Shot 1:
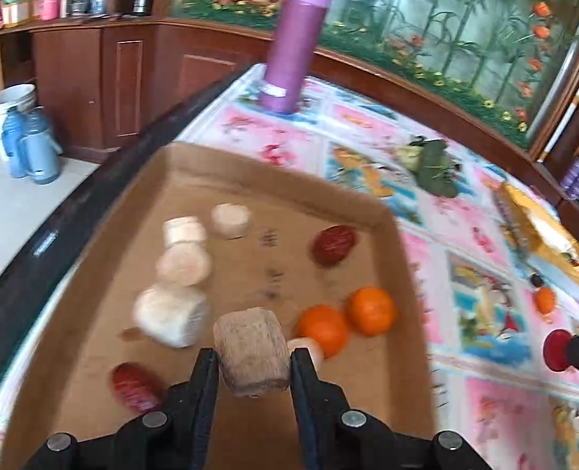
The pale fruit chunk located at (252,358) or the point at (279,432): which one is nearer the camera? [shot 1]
pale fruit chunk located at (252,358)
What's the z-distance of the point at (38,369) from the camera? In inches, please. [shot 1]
4
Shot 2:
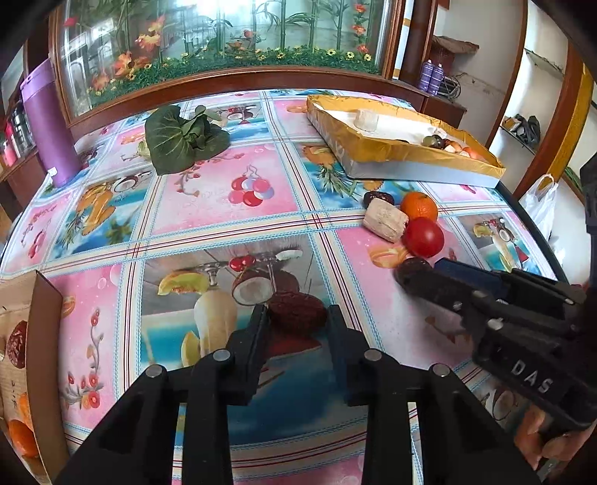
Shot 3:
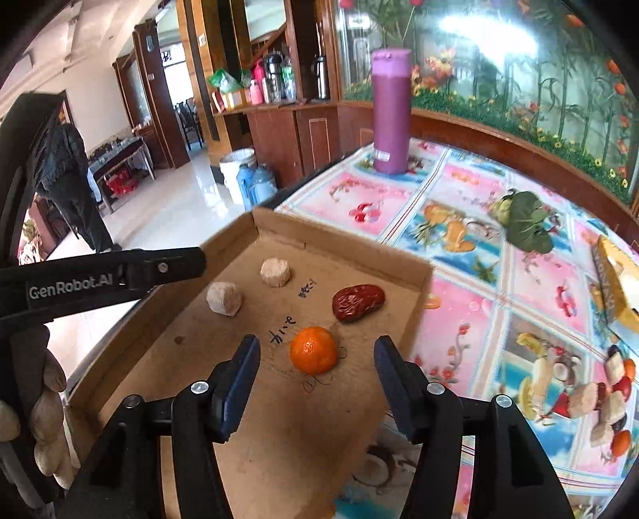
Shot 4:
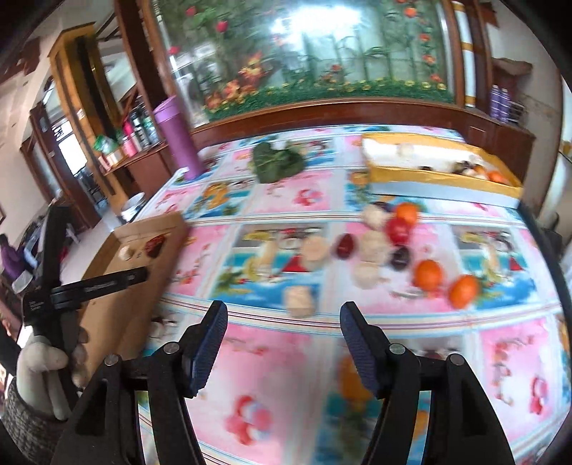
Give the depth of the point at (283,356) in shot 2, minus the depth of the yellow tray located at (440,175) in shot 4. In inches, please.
-4
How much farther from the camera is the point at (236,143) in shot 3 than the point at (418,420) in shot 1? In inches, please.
62
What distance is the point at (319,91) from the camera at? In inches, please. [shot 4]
40
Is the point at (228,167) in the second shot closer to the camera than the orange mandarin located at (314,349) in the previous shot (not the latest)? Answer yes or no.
no
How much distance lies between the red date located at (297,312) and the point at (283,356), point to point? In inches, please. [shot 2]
1
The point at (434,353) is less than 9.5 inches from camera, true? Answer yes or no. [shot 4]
yes
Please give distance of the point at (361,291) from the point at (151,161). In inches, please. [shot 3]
164
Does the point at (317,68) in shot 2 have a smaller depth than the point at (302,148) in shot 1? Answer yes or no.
no
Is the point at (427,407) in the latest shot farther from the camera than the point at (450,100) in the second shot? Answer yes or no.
no
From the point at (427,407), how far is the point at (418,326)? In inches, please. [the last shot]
3
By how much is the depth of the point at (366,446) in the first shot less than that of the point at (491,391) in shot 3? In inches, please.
3
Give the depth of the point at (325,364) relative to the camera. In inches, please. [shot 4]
6
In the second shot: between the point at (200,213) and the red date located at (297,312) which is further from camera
point at (200,213)
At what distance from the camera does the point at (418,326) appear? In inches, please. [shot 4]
6
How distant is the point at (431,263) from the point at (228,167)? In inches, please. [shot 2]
8
